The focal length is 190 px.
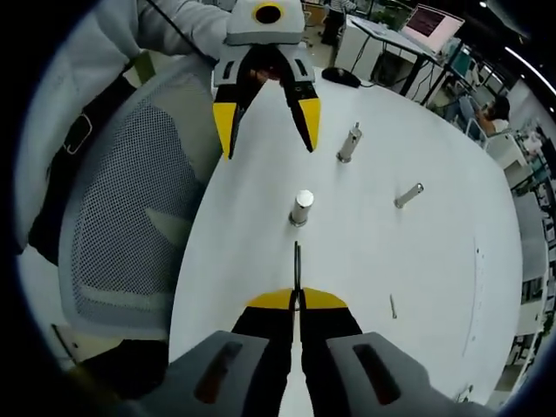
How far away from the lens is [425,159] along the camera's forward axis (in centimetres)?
30.9

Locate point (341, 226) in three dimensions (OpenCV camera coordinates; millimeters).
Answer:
(89, 25, 246)

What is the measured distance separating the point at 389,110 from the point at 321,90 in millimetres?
188

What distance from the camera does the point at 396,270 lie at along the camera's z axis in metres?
0.22

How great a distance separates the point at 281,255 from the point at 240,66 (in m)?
0.22

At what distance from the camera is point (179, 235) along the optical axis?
0.27 metres

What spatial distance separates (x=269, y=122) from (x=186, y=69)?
18.6cm

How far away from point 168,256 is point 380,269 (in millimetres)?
316

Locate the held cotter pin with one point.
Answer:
(297, 260)

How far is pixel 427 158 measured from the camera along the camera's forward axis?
0.31 m

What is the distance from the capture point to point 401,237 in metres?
0.24

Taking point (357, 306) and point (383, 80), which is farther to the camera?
point (383, 80)

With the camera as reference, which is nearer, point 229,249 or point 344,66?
point 229,249

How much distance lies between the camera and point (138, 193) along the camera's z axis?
0.641 ft

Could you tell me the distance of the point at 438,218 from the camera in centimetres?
25.4

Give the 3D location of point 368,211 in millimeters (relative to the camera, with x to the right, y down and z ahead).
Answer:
(137, 5, 256)

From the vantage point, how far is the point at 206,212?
249 millimetres

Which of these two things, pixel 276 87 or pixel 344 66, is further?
pixel 344 66
